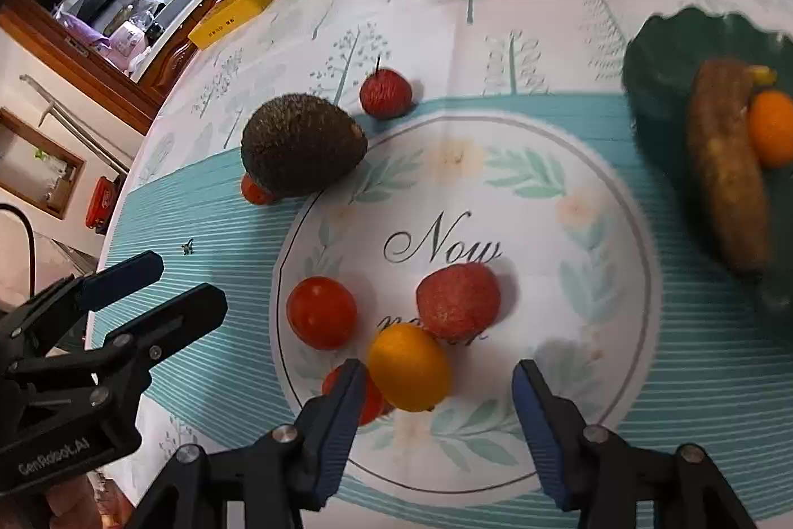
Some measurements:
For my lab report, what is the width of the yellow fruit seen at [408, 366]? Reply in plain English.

roughly 29 mm

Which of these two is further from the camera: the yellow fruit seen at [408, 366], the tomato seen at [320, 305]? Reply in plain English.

The tomato, by depth.

